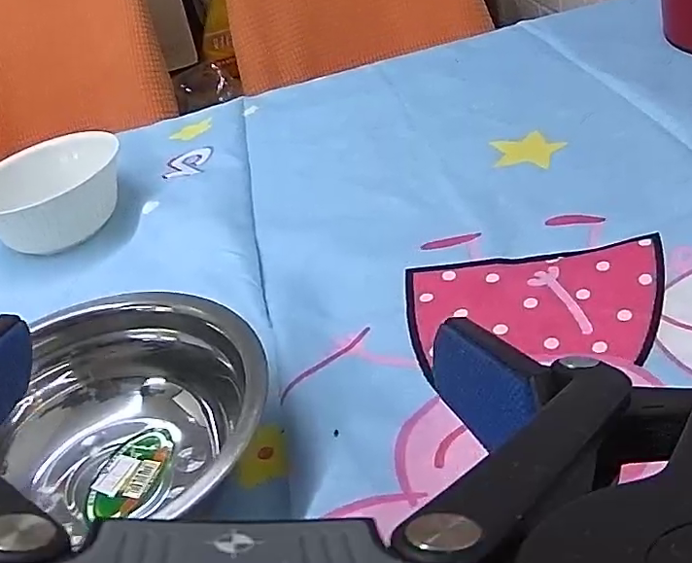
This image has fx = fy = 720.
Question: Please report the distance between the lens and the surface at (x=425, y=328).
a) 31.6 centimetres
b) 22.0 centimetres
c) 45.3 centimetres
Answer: a)

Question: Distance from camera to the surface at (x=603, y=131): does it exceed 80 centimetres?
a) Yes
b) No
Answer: b)

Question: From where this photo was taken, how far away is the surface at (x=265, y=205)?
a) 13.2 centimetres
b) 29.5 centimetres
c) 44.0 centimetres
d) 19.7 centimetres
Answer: c)

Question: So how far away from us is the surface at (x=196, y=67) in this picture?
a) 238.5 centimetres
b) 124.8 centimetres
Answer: b)

